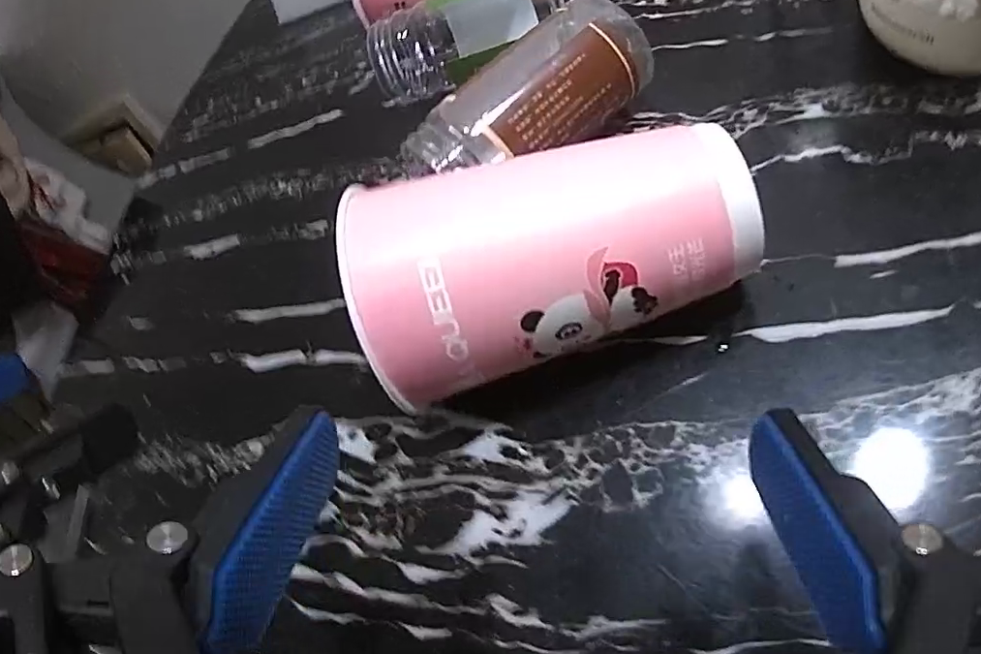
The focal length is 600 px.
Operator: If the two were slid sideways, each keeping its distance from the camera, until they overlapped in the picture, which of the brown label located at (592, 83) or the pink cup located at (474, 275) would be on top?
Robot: the pink cup
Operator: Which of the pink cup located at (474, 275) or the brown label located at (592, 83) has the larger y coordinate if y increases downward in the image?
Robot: the pink cup
